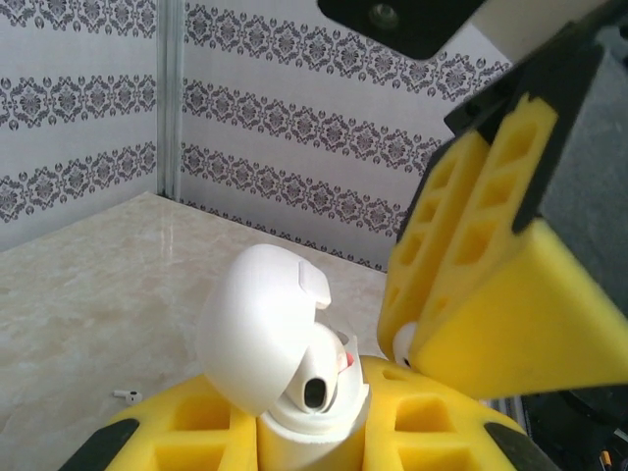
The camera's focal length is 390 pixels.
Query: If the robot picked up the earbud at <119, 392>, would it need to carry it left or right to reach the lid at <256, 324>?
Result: right
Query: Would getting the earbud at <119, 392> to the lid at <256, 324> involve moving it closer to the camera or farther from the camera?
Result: closer
